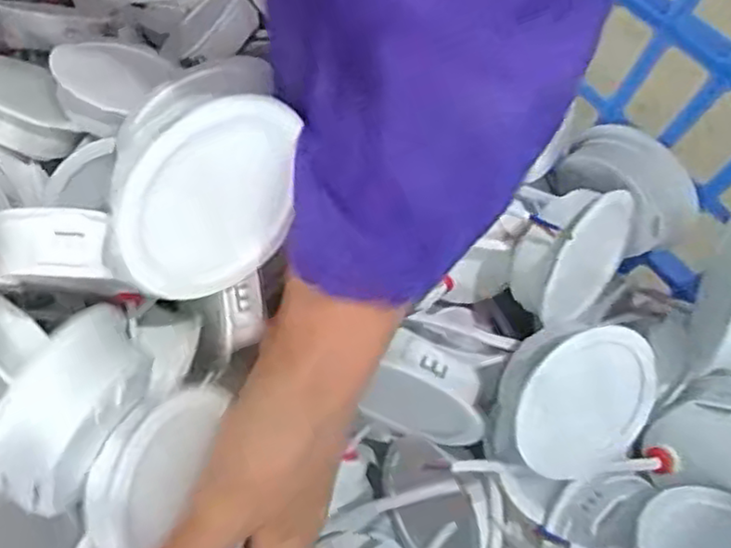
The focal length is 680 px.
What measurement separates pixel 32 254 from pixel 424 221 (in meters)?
0.130

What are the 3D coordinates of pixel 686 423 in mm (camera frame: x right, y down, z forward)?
(138, 66, 344)

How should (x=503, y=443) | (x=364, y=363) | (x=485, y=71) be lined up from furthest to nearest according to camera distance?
(x=503, y=443), (x=364, y=363), (x=485, y=71)

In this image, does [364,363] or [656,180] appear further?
[656,180]

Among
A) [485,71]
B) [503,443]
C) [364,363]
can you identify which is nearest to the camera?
[485,71]

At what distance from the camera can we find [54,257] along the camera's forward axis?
21.5 cm

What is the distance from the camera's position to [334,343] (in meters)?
0.229

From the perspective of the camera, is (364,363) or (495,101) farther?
(364,363)

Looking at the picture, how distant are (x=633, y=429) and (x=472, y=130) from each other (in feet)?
0.688

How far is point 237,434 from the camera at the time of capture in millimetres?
225

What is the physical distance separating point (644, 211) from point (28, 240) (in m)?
0.283

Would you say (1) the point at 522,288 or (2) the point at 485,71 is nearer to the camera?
(2) the point at 485,71

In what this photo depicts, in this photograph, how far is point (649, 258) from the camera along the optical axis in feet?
1.349

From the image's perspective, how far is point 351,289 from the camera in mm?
217

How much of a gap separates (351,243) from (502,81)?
63 millimetres

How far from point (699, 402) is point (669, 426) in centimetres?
1.8

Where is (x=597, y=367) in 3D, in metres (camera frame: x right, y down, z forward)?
(0.095, 0.039, 0.322)

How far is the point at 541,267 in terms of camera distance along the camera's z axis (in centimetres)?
33.0

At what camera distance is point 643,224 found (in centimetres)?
36.1

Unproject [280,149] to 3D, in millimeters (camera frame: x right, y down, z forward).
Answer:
(-29, -41, 222)

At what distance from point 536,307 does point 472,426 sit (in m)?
0.074

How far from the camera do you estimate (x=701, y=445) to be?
0.342 metres

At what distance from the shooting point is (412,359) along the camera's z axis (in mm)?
285
